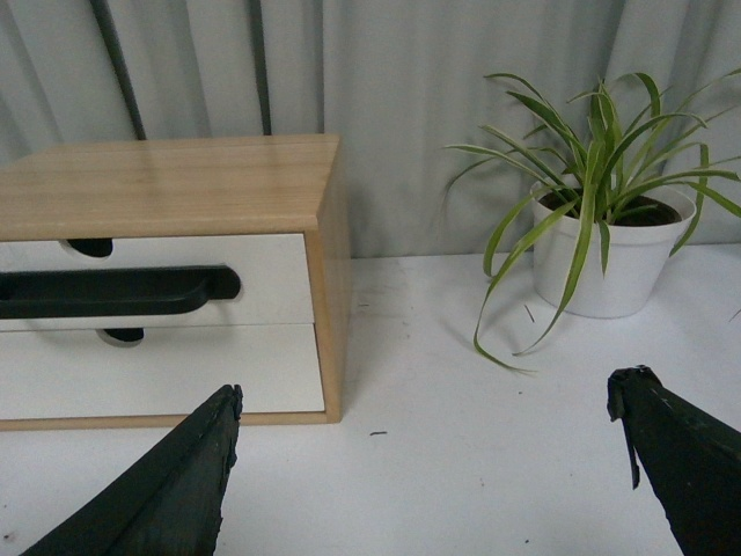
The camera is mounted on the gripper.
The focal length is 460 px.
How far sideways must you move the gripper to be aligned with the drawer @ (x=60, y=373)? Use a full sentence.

The lateral move that lines the hand up with the drawer @ (x=60, y=373) is 28.5 cm to the left.

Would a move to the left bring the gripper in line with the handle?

yes

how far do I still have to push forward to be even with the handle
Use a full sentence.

In the pointing direction, the distance still to close between the jaws and the handle is 21.2 cm.

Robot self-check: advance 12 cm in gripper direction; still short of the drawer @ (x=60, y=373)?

yes

